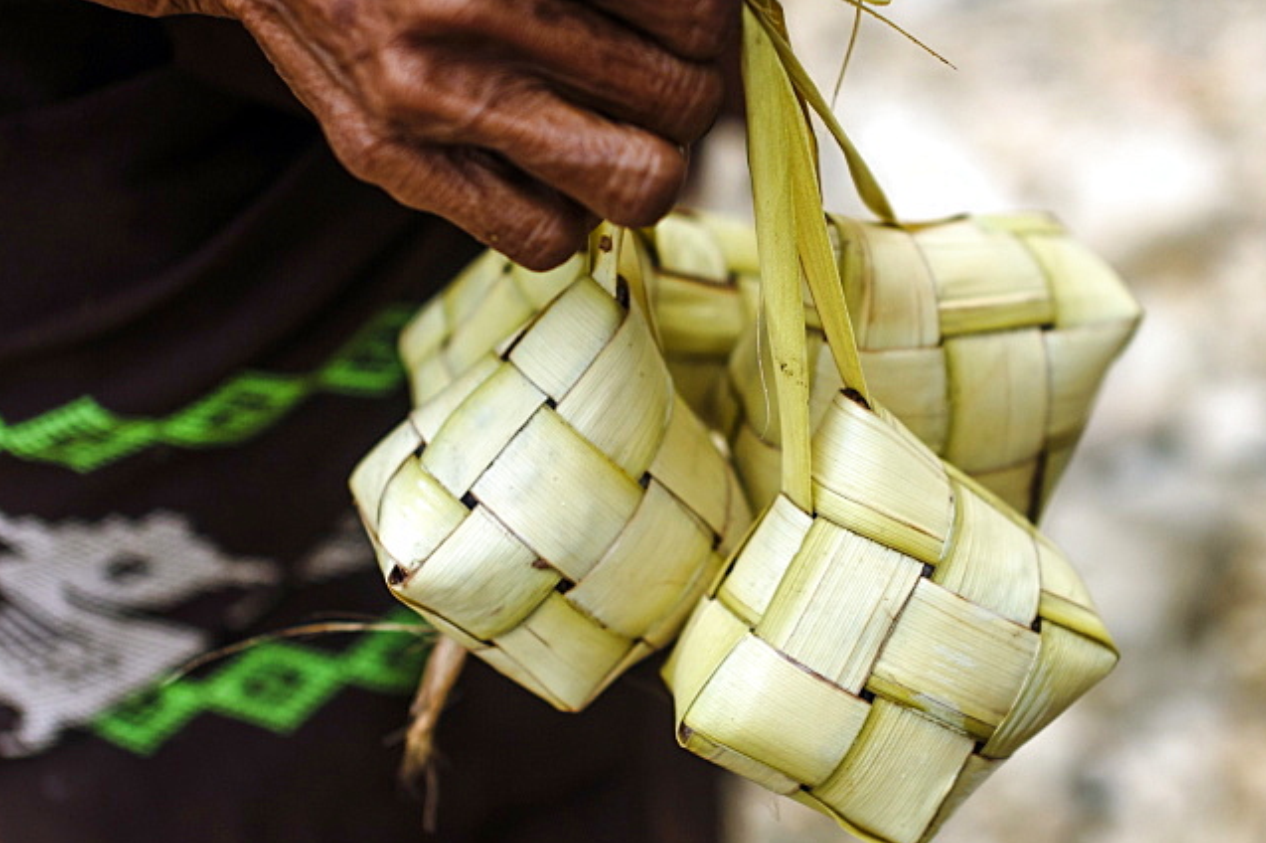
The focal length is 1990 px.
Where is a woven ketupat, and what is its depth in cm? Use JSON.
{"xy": [555, 500], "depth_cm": 39.7}
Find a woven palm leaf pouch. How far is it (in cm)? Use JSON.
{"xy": [865, 563], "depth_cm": 39.7}
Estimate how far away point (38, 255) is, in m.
0.453
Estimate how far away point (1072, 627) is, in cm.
41.8
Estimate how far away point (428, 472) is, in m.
0.400
